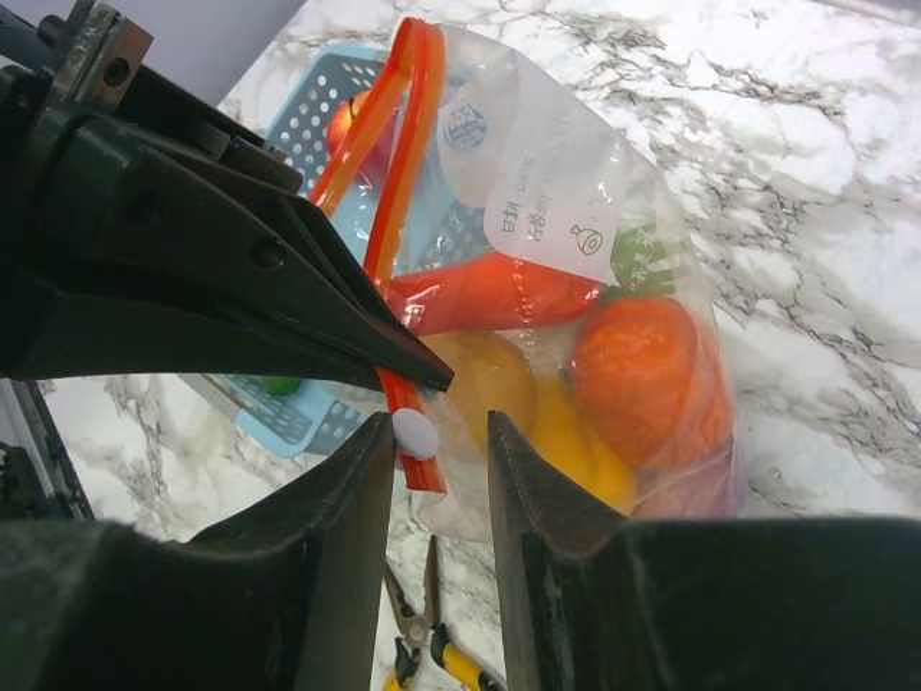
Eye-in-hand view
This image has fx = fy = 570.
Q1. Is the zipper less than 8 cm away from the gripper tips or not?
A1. No.

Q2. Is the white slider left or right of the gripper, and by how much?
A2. Left: 0.8 cm.

